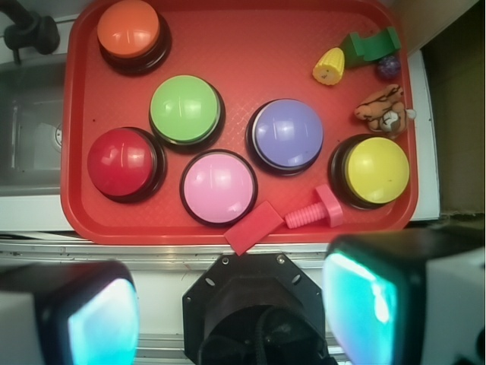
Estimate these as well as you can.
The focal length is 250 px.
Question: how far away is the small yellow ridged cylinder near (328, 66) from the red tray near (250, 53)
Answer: About 0.091 m.

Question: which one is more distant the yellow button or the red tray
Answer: The red tray.

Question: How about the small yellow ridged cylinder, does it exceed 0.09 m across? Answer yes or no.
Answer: No.

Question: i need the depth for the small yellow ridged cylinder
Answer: About 0.268 m.

